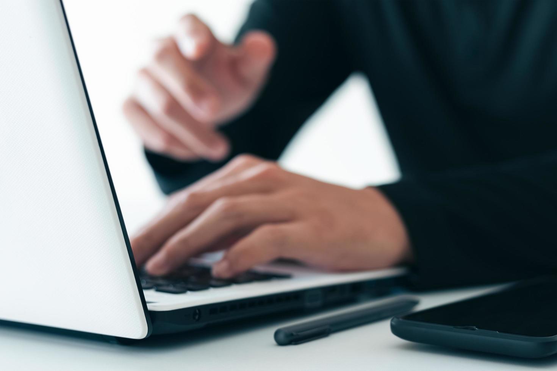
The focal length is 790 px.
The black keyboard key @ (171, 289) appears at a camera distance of 16.4 inches.
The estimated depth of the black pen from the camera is 16.8 inches.
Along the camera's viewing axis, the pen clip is 15.9 inches out.
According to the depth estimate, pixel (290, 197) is 20.8 inches from the camera.
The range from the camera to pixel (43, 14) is 13.2 inches.
